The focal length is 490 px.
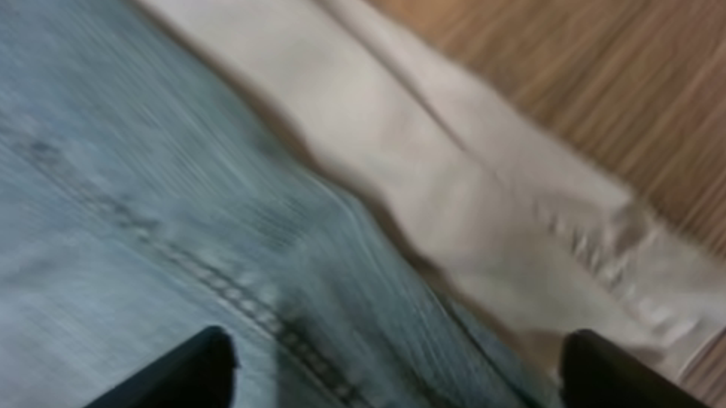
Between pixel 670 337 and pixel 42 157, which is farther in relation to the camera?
pixel 42 157

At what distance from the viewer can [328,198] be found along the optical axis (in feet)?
0.431

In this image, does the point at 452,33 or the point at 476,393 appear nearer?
the point at 476,393

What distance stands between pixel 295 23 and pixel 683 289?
0.125 m

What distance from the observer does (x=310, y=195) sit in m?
0.132

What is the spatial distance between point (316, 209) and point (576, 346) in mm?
72

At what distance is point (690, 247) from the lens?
122 millimetres

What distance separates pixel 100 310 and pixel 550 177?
0.128 meters

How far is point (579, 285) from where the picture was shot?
0.394ft

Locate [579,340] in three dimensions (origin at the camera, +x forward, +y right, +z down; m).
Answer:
(0.087, 0.040, 0.025)

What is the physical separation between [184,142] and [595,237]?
11.3 centimetres

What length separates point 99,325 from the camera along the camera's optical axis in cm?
13.9

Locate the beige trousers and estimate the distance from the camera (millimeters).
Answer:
(416, 136), 131 millimeters

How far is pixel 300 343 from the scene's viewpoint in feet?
0.426

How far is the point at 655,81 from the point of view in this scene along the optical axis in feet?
0.446

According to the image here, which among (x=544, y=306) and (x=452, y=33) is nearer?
(x=544, y=306)

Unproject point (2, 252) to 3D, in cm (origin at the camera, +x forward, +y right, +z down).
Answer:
(14.3, -10.1, 1.3)

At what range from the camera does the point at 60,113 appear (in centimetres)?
14.1
